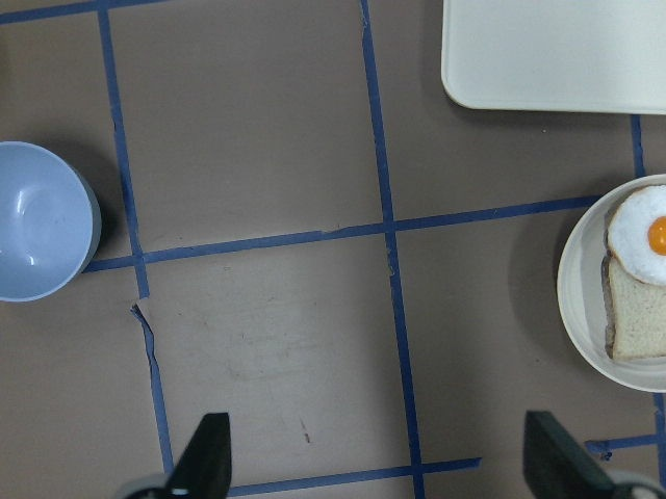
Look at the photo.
What is the up/down distance the TCP must travel in the tool frame to align with the plate at pixel (579, 274)? I need it in millimetres.

up by 3 mm

Does the plate at pixel (579, 274) appear on the left or right relative to the tool tip?
(A) left
(B) right

(B) right

How far are the pincers' tips from the bread?
(A) 382 mm
(B) 732 mm

(A) 382 mm

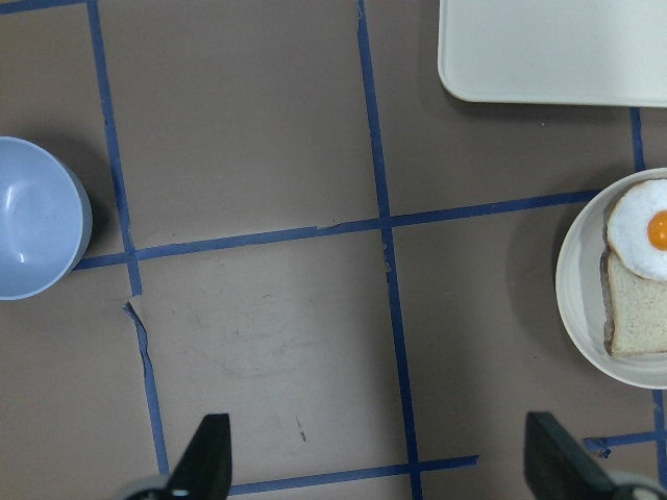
What is the up/down distance the TCP must travel in the tool frame to align with the plate at pixel (577, 270)? I need it in millimetres.

up by 8 mm

Does the bread appear on the left or right relative to the tool tip?
(A) right
(B) left

(A) right

